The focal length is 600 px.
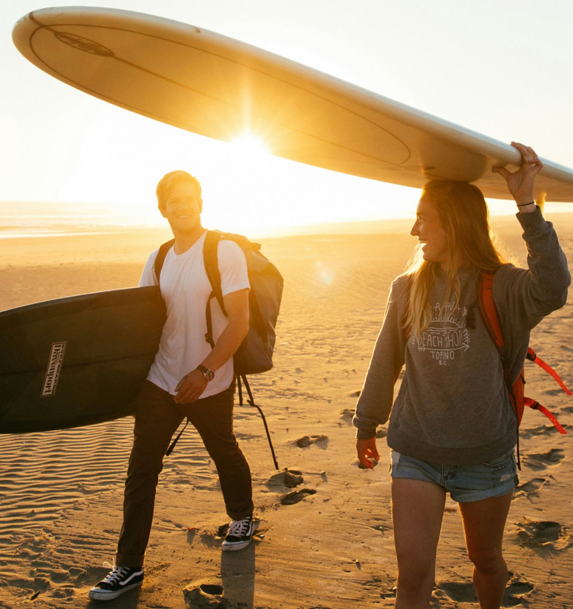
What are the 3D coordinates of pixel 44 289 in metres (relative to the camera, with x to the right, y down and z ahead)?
(-5.86, -0.35, 14.57)

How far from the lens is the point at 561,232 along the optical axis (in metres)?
33.7

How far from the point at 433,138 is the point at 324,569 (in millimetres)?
2317

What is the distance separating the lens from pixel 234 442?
3.21m

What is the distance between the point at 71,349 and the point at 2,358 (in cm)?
32

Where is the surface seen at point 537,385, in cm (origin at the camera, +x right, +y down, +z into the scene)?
(283, 91, 679)

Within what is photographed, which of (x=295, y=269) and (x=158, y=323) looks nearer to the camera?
(x=158, y=323)

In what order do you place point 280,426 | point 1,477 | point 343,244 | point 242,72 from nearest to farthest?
point 242,72 < point 1,477 < point 280,426 < point 343,244

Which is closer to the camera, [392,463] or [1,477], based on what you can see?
[392,463]

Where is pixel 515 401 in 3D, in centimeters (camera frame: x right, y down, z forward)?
(84, 36, 221)

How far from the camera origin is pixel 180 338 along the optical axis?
303cm

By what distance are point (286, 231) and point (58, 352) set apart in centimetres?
3854

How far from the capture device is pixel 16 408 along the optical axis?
2.94 meters

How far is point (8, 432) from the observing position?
2.91 m

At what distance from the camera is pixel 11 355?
2865 millimetres

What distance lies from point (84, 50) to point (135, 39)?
311 mm

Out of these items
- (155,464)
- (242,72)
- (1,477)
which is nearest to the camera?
(242,72)

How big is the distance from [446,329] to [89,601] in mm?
2194

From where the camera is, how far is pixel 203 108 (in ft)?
8.34

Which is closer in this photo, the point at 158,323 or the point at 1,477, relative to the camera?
the point at 158,323

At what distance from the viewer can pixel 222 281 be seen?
2.92 meters

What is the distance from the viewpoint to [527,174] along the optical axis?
2.13m

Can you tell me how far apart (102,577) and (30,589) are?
356 millimetres
